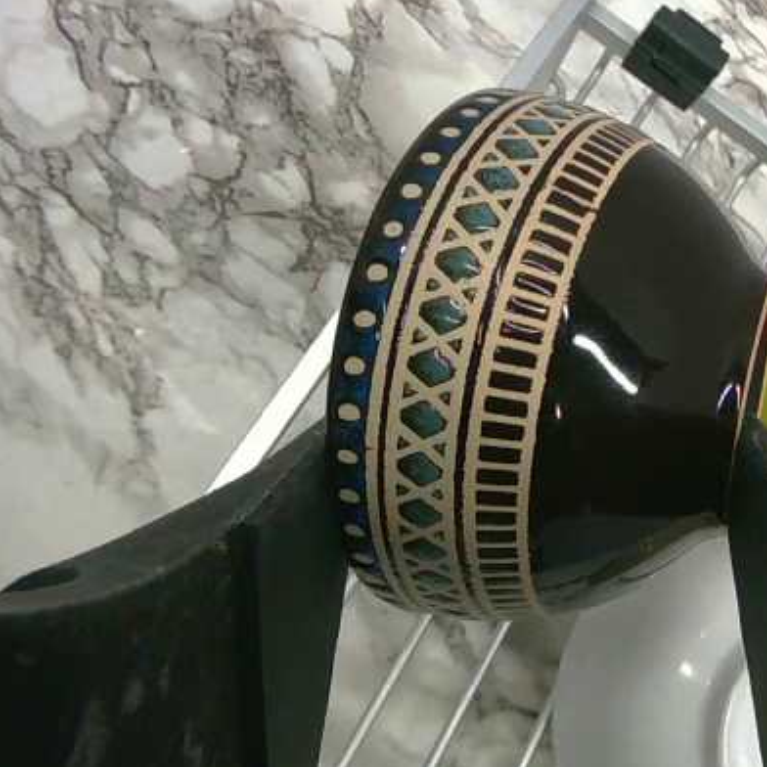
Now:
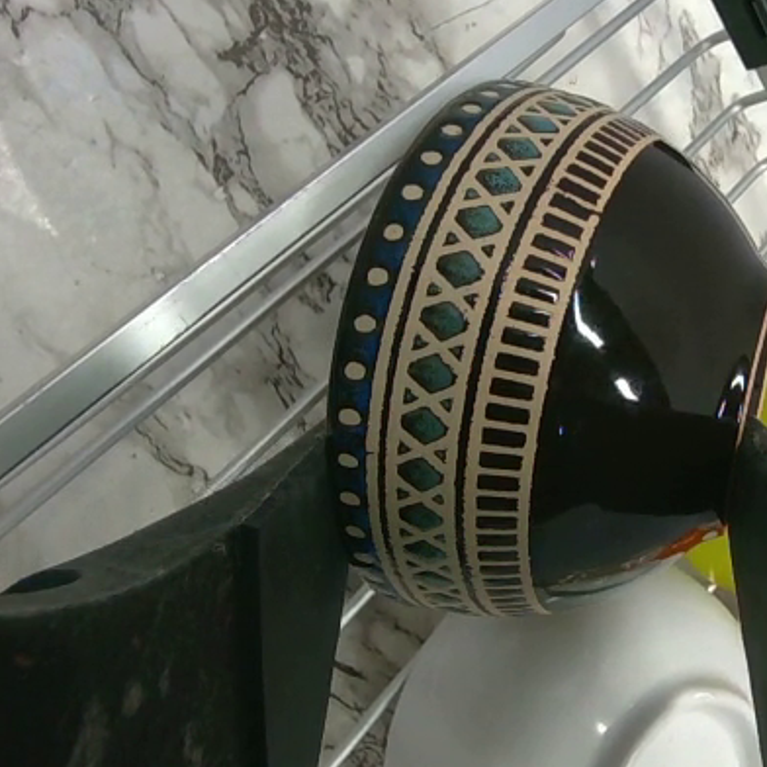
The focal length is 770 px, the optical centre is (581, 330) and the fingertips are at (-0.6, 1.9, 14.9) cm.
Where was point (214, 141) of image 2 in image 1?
[304, 330]
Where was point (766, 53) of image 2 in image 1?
[688, 94]
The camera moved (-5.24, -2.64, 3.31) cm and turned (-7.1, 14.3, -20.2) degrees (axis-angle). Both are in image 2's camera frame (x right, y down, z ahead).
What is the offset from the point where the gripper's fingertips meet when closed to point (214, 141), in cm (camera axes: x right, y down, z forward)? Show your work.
In image 1: (304, 330)
Lens distortion: small
With the camera's turn undone = (304, 330) rotated by (7.1, -14.3, 20.2) degrees = (96, 81)
Shift in x = 96 - 214 = -118 px
Pixels from centre = 96 - 581 = -485 px
Depth = (focal length · move right - pixels from centre · move ahead) / shift = (770 · (-5.24) - (-485) · 3.31) / (-118) = (-4034.8 - (-1605.35)) / (-118) = -2429.45 / (-118) = 20.6 cm
Right of the camera = (x - centre x) · depth / focal length = (214 - 581) · 20.6 / 770 = -9.8 cm
Down from the camera = (y - centre y) · depth / focal length = (141 - 330) · 20.6 / 770 = -5.1 cm
From the fingertips = (right, down, depth) - fingertips = (-9.8, -5.1, 20.6) - (-0.6, 1.9, 14.9) = (-9.2, -7.0, 5.7) cm
Between the fingers? no
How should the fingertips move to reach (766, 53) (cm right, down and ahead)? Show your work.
In image 1: (688, 94)
Lens distortion: small
With the camera's turn undone = (688, 94) rotated by (7.1, -14.3, 20.2) degrees = (593, 11)
Shift in x = 593 - 766 = -173 px
Pixels from centre = 593 - 581 = 12 px
Depth = (focal length · move right - pixels from centre · move ahead) / shift = (770 · (-5.24) - 12 · 3.31) / (-173) = (-4034.8 - 39.72) / (-173) = -4074.52 / (-173) = 23.6 cm
Right of the camera = (x - centre x) · depth / focal length = (766 - 581) · 23.6 / 770 = 5.7 cm
Down from the camera = (y - centre y) · depth / focal length = (53 - 330) · 23.6 / 770 = -8.5 cm
From the fingertips = (right, down, depth) - fingertips = (5.7, -8.5, 23.6) - (-0.6, 1.9, 14.9) = (6.3, -10.4, 8.7) cm
Between the fingers? no
